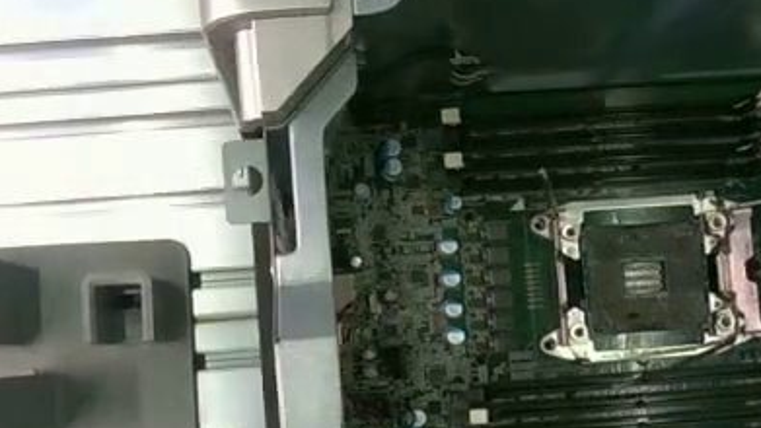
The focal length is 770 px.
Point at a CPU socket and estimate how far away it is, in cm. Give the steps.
Pixel: (645, 263)
Edge pixels: (558, 284), (730, 271)
Size in the image = √((730 - 558)² + (284 - 271)²) = 172 px
True size ≈ 8.0 cm
Depth = focal length · true size / size in the image = 770 · 8.0 / 172 = 35.8 cm
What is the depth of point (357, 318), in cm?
35.9
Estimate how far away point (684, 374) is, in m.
0.360
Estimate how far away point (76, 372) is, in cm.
36.7
